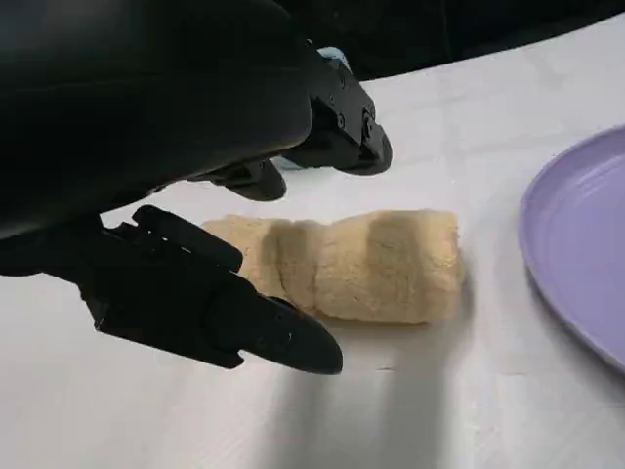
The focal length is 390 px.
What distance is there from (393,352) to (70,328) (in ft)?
0.892

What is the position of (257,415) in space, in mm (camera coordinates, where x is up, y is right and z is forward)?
(-99, -33, 211)

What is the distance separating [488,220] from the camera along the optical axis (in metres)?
0.258

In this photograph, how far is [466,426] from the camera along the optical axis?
174 millimetres

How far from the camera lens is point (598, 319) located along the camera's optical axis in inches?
7.10

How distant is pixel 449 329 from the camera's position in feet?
0.691

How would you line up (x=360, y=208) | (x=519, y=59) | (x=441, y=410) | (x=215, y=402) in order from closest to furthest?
(x=441, y=410), (x=215, y=402), (x=360, y=208), (x=519, y=59)

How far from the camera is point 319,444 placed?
19.0cm

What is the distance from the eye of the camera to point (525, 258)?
20.1 cm

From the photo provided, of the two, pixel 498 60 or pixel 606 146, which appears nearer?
pixel 606 146

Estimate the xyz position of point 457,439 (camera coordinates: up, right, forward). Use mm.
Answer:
(-92, 63, 172)

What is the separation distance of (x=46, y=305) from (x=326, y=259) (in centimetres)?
30.4

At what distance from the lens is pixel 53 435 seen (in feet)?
0.812

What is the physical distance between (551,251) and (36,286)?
0.456 meters

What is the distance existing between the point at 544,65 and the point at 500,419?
1.175 feet

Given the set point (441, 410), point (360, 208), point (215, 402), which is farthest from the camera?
point (360, 208)

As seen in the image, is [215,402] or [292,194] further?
[292,194]

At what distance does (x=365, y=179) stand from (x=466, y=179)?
0.274ft

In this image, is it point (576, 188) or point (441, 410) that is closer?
point (441, 410)

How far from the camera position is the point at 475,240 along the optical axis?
0.249m

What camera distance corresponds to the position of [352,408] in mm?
197

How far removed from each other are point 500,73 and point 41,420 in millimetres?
499

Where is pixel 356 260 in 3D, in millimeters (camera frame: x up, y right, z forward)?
(-13, 21, 204)
